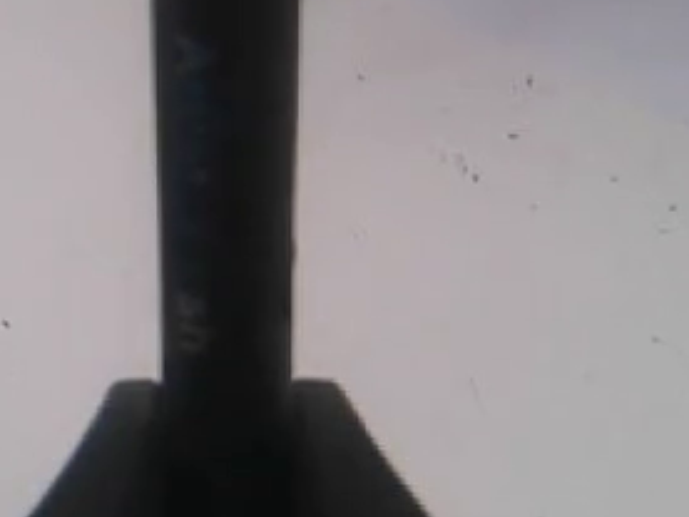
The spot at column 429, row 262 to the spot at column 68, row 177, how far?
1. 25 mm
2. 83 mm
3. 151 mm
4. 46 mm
2.
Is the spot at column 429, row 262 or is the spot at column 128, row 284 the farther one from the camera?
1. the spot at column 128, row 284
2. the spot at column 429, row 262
1.
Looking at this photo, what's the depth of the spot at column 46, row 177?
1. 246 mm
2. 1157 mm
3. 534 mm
1.
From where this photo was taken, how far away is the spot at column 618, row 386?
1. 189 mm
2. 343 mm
1.
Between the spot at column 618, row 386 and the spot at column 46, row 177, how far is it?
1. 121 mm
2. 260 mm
1.
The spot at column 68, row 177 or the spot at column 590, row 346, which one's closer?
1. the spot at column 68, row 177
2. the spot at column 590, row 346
2.
